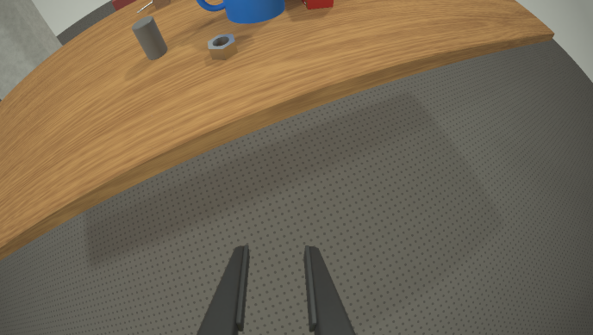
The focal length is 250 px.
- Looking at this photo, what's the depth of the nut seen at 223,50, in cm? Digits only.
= 25.7
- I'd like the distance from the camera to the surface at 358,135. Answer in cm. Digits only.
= 121.8
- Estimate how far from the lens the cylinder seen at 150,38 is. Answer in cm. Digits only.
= 25.7
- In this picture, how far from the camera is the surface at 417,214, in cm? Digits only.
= 101.6
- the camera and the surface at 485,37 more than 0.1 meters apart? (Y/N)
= Y
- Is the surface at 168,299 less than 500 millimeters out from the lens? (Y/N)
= N
